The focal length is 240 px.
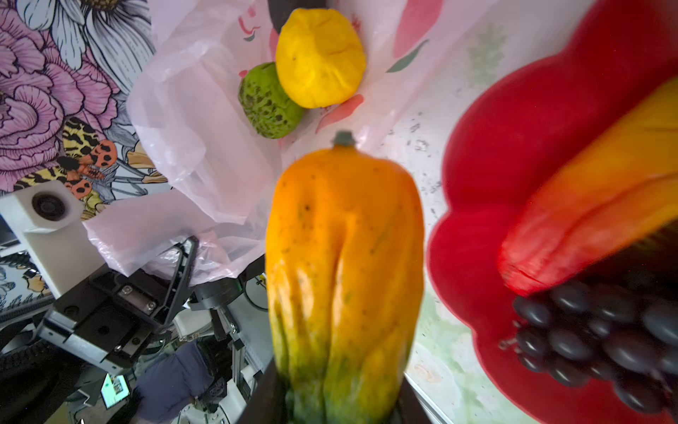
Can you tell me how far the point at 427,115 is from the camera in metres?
0.197

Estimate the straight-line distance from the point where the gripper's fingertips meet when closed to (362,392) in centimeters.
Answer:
3.6

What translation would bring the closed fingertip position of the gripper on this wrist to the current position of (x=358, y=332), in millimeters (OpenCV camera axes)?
(6, -24, -34)

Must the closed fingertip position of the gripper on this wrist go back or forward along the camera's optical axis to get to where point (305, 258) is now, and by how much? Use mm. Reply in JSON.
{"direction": "back", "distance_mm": 32}

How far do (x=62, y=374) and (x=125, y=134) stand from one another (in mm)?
425

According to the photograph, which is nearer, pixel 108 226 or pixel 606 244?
pixel 606 244

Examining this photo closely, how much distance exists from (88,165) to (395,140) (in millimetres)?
559

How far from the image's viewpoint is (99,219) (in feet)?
0.537

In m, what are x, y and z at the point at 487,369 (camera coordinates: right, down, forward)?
(0.113, 0.100, 0.173)

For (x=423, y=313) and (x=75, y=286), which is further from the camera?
(x=423, y=313)

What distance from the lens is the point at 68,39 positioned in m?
0.349

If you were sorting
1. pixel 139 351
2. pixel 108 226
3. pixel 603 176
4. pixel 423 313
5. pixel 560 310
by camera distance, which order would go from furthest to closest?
pixel 423 313
pixel 139 351
pixel 108 226
pixel 560 310
pixel 603 176

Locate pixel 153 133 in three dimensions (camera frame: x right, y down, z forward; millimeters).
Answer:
(-117, -53, 154)

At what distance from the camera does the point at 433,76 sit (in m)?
0.185

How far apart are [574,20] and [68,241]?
0.363 m

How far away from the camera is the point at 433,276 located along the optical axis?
0.587ft

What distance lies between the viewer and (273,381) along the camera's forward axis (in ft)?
0.238

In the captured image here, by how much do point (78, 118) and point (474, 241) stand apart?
0.605m

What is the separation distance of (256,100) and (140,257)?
163mm

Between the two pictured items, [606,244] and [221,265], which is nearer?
[606,244]

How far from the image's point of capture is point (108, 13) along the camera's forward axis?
0.361 m

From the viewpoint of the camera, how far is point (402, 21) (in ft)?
0.611

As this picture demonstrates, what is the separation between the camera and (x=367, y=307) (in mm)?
62

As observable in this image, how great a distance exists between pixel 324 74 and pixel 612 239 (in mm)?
200

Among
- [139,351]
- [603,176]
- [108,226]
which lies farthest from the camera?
[139,351]

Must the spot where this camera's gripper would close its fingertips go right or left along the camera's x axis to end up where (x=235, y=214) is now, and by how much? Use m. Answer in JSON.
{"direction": "left", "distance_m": 0.081}

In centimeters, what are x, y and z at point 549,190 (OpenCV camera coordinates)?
(11.9, -1.6, 13.0)
